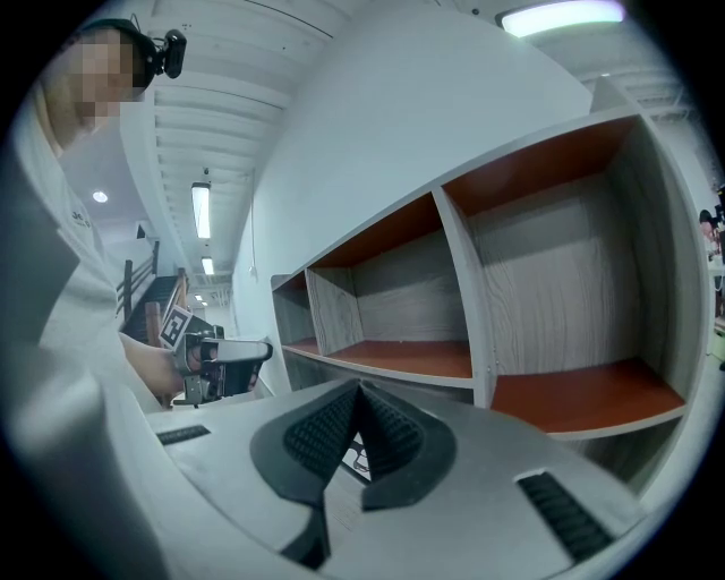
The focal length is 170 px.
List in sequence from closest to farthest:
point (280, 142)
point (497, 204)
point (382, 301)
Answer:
point (497, 204) < point (382, 301) < point (280, 142)

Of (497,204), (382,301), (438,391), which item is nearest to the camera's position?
(497,204)

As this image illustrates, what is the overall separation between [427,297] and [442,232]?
0.120 m

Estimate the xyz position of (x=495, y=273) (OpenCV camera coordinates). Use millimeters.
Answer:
(199, -23, 220)

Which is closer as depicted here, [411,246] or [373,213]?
[411,246]

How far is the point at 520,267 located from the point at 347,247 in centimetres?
28.1

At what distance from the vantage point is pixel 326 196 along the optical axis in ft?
1.738

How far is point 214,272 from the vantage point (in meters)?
3.454

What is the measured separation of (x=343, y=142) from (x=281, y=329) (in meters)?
0.676

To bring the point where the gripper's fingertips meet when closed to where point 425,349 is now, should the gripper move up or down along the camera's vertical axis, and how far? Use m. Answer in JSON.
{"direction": "down", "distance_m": 0.050}

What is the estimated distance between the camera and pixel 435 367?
195 mm

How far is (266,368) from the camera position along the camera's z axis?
58.53 inches

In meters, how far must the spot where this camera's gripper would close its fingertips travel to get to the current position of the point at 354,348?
0.287

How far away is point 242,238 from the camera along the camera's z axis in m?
1.960

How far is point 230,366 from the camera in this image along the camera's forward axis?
8.18 inches

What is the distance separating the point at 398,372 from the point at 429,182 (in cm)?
23.3

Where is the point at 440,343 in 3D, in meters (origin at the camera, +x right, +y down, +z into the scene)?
(0.136, 0.098, 0.281)

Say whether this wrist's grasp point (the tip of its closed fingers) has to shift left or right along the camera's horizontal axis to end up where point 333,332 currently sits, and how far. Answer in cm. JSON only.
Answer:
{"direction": "left", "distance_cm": 6.3}

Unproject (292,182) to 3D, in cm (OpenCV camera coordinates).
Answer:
(-35.1, -52.6, 73.1)

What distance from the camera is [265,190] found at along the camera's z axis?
110.8 centimetres

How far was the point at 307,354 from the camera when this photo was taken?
0.409 meters

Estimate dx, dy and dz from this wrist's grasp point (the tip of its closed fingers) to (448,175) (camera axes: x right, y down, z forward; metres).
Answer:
(0.094, -0.171, 0.040)

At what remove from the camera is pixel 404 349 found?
0.299 metres

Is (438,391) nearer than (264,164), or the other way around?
(438,391)

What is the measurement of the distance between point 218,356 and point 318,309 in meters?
0.217

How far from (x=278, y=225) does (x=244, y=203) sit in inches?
68.85

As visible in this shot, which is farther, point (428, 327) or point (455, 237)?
point (428, 327)
